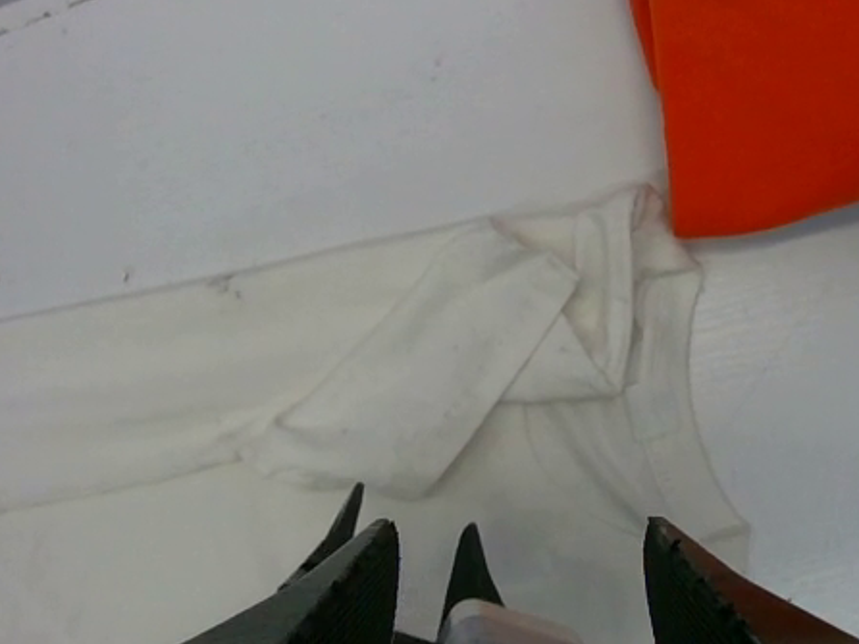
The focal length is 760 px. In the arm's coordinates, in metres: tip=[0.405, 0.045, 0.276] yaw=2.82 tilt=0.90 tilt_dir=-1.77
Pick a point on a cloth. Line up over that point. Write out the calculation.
Cloth: at (110, 523)
Where the gripper would land: (603, 468)
Offset right in the image ~ -0.291 m
Offset up in the image ~ -0.035 m
Image right, in the arm's axes = (cos(yaw), sin(yaw)) = (cos(2.82), sin(2.82)) = (-0.949, 0.316)
Image up, in the arm's axes = (-sin(yaw), cos(yaw)) = (-0.316, -0.949)
Move = offset right * image right + offset up * image up = -0.291 * (-0.949, 0.316) + (-0.035) * (-0.316, -0.949) = (0.287, -0.059) m
Target = tip + move = (0.405, 0.045) + (0.287, -0.059) = (0.692, -0.014) m
Length of the move = sqrt(0.287**2 + (-0.059)**2) = 0.293 m
Lined up to begin with (within 0.02 m)? 0.293 >= 0.02, so no
